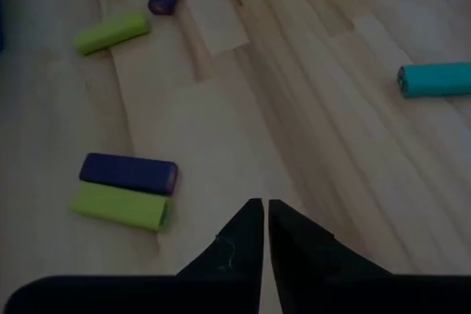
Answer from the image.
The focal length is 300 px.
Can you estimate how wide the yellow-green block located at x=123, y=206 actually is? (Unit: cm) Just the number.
2.5
